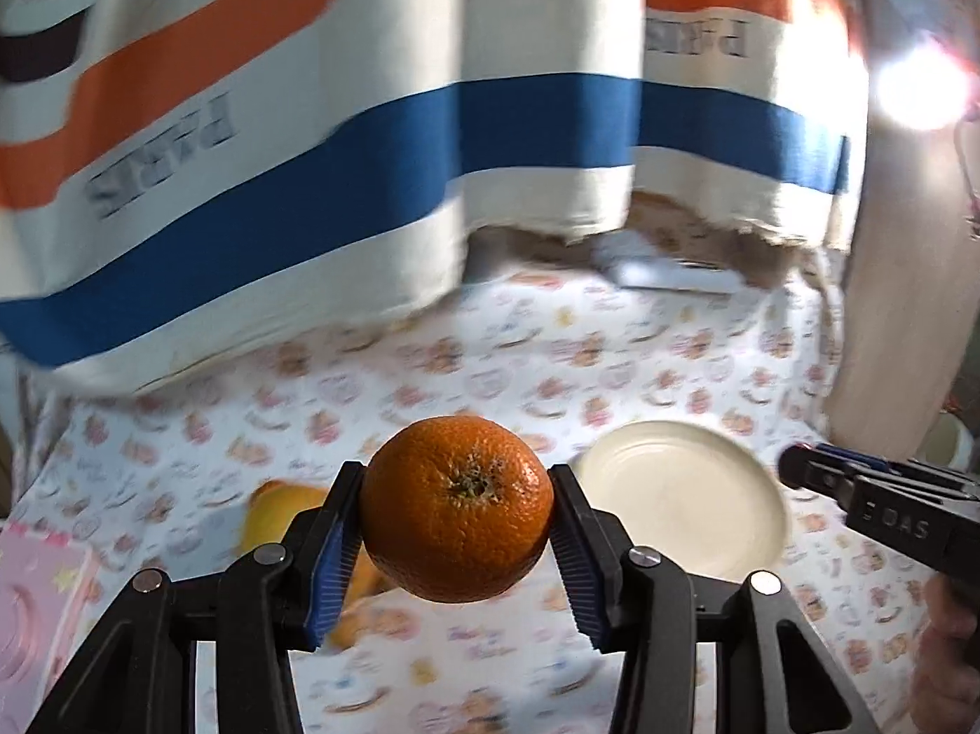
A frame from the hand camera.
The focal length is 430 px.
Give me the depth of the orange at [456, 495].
0.09 meters
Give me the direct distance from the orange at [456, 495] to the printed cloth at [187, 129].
0.28 meters
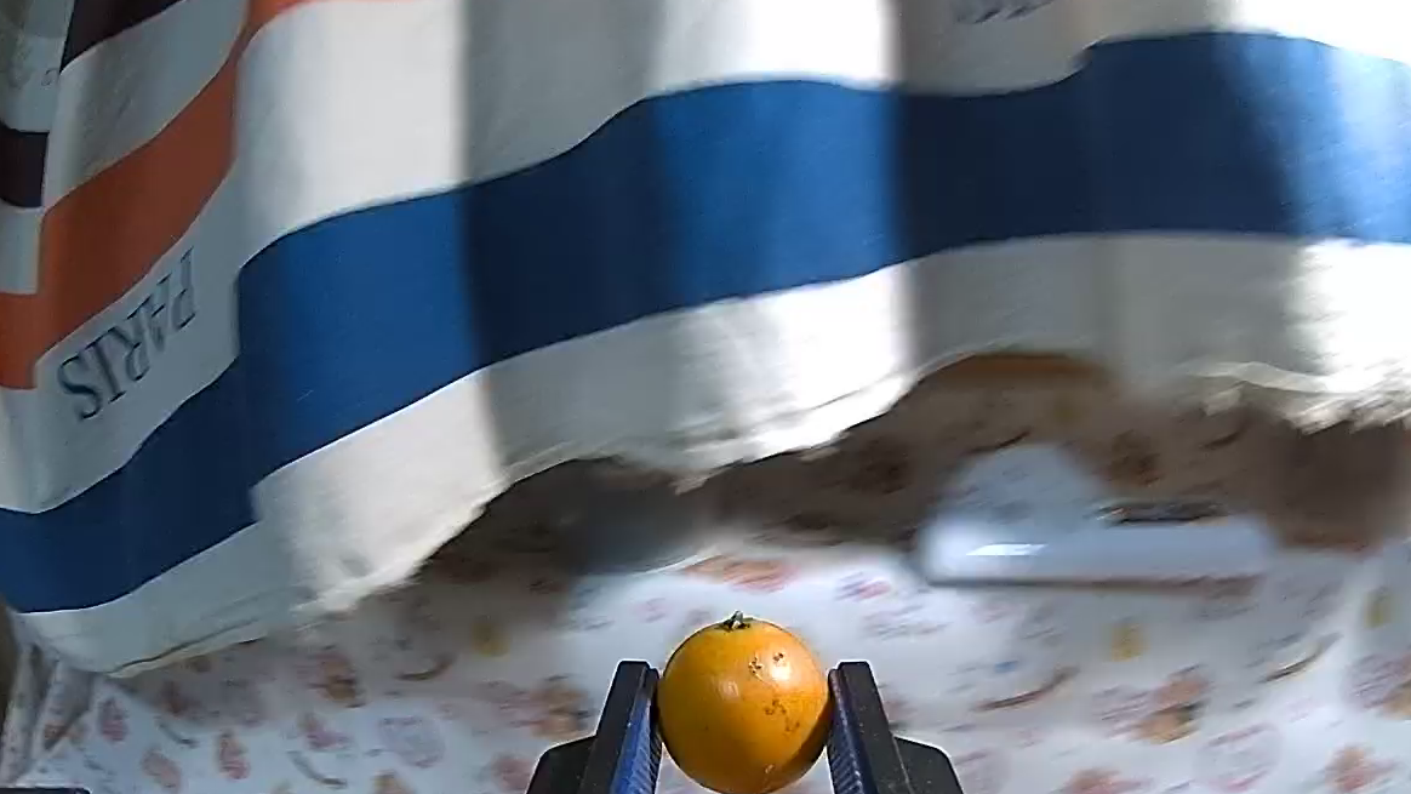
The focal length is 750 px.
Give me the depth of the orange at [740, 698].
0.11 meters
